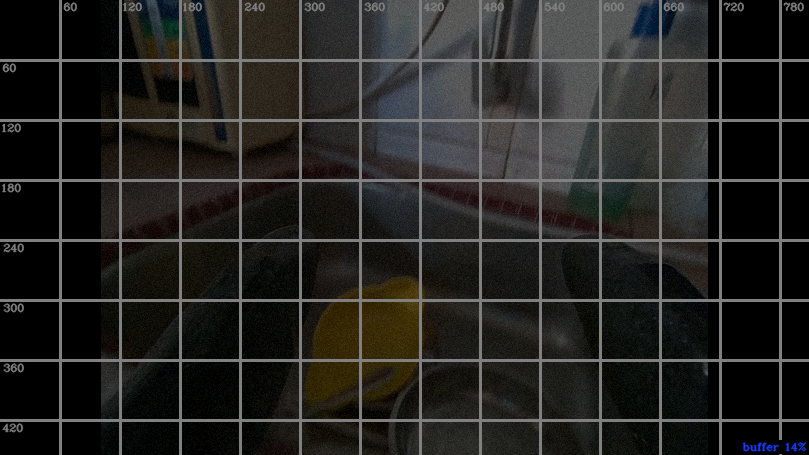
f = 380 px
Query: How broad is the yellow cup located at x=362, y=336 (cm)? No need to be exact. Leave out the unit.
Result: 11
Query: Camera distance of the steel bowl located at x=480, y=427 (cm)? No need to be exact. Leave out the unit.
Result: 34
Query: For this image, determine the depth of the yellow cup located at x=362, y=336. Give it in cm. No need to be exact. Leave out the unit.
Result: 38
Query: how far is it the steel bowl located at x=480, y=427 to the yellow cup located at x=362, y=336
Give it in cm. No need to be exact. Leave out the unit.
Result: 14
